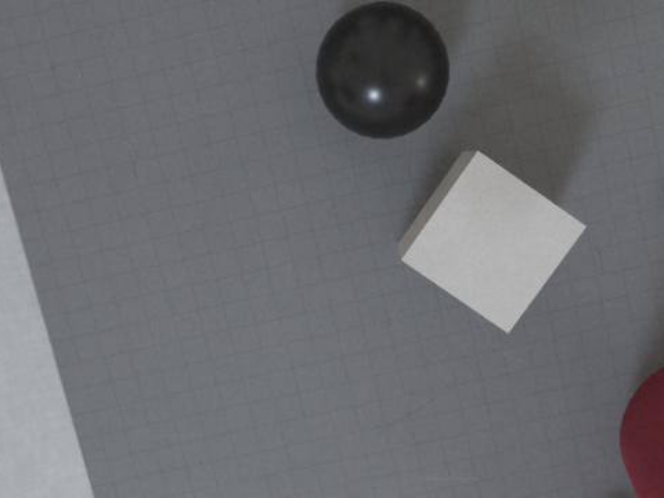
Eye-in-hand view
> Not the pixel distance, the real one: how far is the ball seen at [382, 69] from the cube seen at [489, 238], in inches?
That's roughly 2.2 in.
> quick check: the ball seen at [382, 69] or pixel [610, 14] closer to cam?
Should be the ball seen at [382, 69].
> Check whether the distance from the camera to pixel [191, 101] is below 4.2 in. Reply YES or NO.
NO
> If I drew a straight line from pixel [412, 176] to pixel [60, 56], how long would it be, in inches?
Close to 4.8 in.
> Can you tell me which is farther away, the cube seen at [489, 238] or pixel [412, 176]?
Pixel [412, 176] is the more distant one.
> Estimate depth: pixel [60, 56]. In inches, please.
Somewhere near 9.5 in.
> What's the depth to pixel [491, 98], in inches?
Around 9.3 in.
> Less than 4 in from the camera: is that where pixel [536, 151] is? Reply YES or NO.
NO
